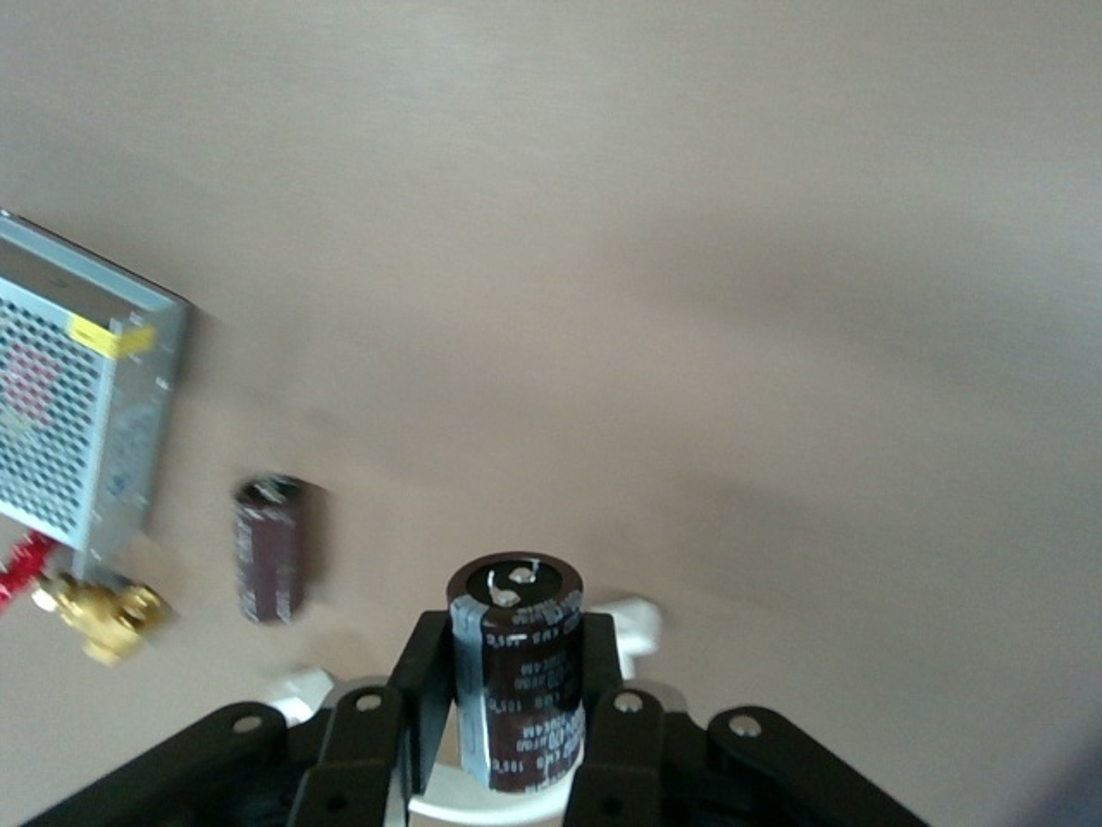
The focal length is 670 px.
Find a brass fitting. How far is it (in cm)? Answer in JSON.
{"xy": [104, 615], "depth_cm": 32.6}
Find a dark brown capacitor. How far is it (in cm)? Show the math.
Position in the image: (519, 672)
Opposite edges: (515, 552), (518, 791)
Apparent size = sqrt((518 - 515)^2 + (791 - 552)^2) = 239 px
True size ≈ 5.2 cm
Depth = focal length * true size / apparent size = 670 * 5.2 / 239 = 14.6 cm
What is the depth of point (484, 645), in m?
0.138
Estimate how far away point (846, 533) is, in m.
0.262
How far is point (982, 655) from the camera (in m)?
0.270
